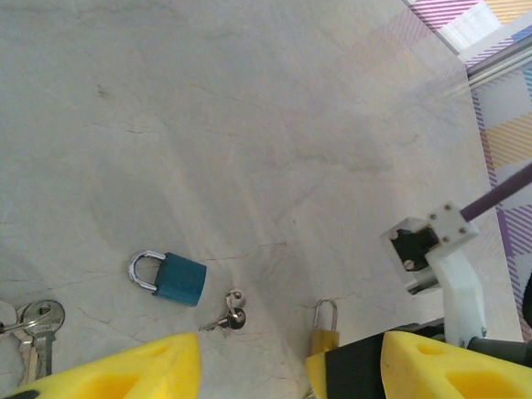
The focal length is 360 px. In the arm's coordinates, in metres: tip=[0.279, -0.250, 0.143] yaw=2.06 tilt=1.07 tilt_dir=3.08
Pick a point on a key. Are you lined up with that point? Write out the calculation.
Key: pixel (43, 331)
Going straight down, the gripper lands at: (117, 357)
Error right in the picture ≈ -0.034 m
Error up in the picture ≈ 0.010 m
Picture right, in the arm's axes = (cos(yaw), sin(yaw)) = (cos(2.06), sin(2.06)) = (-0.470, 0.883)
Picture up, in the arm's axes = (-sin(yaw), cos(yaw)) = (-0.883, -0.470)
Move = error right * picture right + error up * picture up = -0.034 * (-0.470, 0.883) + 0.010 * (-0.883, -0.470) = (0.007, -0.035) m
New position = tip + move = (0.279, -0.250) + (0.007, -0.035) = (0.286, -0.285) m
Distance to move = sqrt(0.007^2 + (-0.035)^2) = 0.036 m
Lined up (within 0.02 m)? 0.036 >= 0.02, so no
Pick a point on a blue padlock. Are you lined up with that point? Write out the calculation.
Blue padlock: pixel (179, 279)
Going straight down, the gripper lands at: (117, 357)
Error right in the picture ≈ 0.021 m
Error up in the picture ≈ 0.040 m
Picture right, in the arm's axes = (cos(yaw), sin(yaw)) = (cos(2.06), sin(2.06)) = (-0.470, 0.883)
Picture up, in the arm's axes = (-sin(yaw), cos(yaw)) = (-0.883, -0.470)
Move = error right * picture right + error up * picture up = 0.021 * (-0.470, 0.883) + 0.040 * (-0.883, -0.470) = (-0.045, 0.000) m
New position = tip + move = (0.279, -0.250) + (-0.045, 0.000) = (0.234, -0.250) m
Distance to move = sqrt((-0.045)^2 + 0.000^2) = 0.045 m
Lined up (within 0.02 m)? 0.045 >= 0.02, so no
